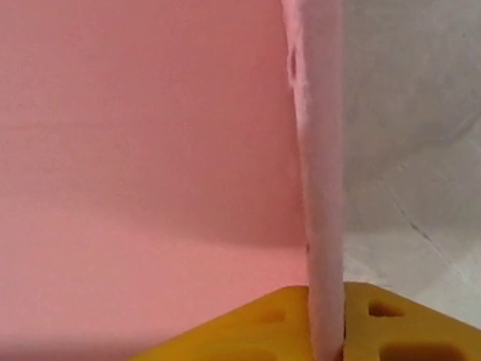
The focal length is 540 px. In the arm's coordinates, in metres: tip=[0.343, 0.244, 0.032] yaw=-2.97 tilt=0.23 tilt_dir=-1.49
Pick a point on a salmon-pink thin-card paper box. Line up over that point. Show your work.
Salmon-pink thin-card paper box: pixel (79, 85)
Spot straight below the gripper: (325, 262)
Error right in the picture ≈ -0.045 m
Error up in the picture ≈ 0.039 m
Picture right, in the arm's axes = (cos(yaw), sin(yaw)) = (cos(-2.97), sin(-2.97)) = (-0.985, -0.171)
Picture up, in the arm's axes = (-sin(yaw), cos(yaw)) = (0.171, -0.985)
Move = error right × picture right + error up × picture up = -0.045 × (-0.985, -0.171) + 0.039 × (0.171, -0.985) = (0.051, -0.031) m
Goal = tip + move = (0.343, 0.244) + (0.051, -0.031) = (0.394, 0.213) m
Distance to move = √(0.051² + (-0.031)²) = 0.060 m
Lined up before moving (within 0.02 m)? 0.060 ≥ 0.02, so no
